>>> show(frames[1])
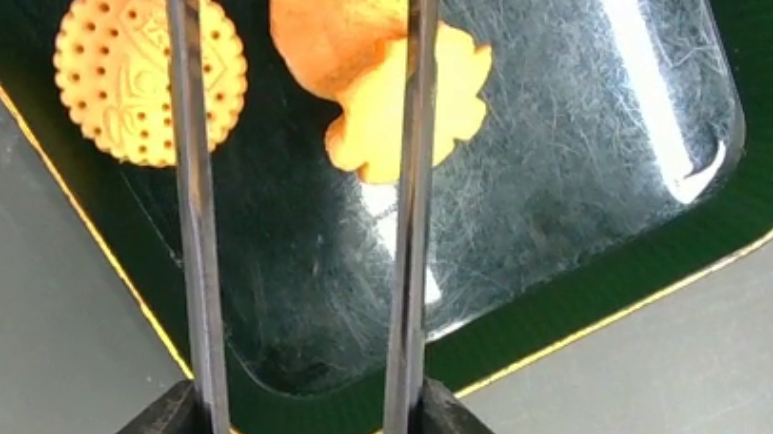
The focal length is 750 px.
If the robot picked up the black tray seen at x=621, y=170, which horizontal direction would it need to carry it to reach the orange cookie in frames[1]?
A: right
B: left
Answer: B: left
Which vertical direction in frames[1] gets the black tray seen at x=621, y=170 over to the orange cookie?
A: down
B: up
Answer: B: up
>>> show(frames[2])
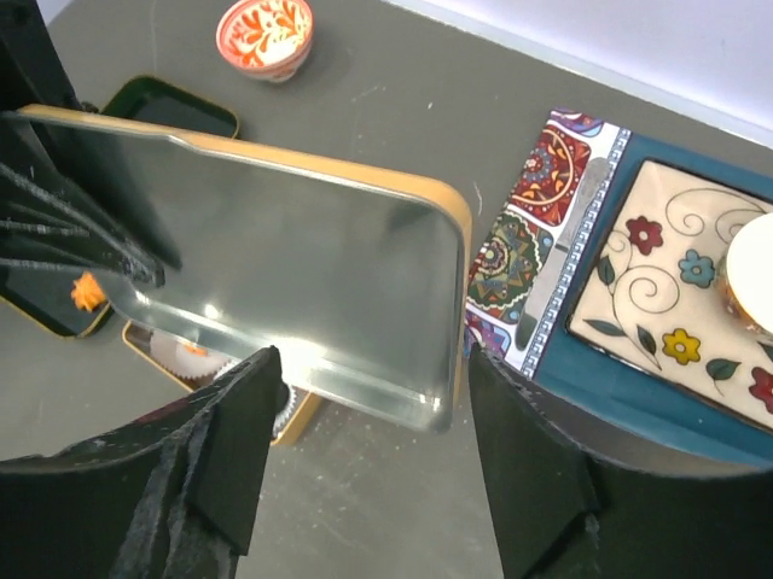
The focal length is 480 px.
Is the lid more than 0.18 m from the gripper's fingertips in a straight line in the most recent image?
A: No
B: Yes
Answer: B: Yes
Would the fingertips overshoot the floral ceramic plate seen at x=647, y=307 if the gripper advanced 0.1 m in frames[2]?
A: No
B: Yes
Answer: A: No
